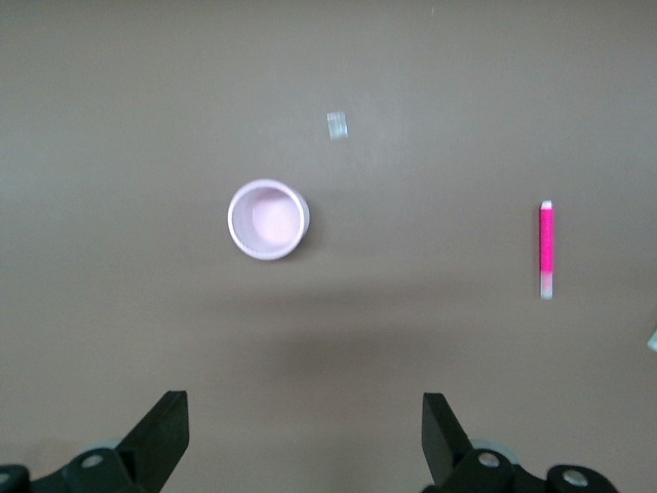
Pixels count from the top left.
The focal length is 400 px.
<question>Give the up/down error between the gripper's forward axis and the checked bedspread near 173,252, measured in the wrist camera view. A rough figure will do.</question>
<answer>There isn't a checked bedspread in this view.</answer>
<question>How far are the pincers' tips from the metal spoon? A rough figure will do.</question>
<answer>I can't tell, because I don't see any metal spoon.</answer>
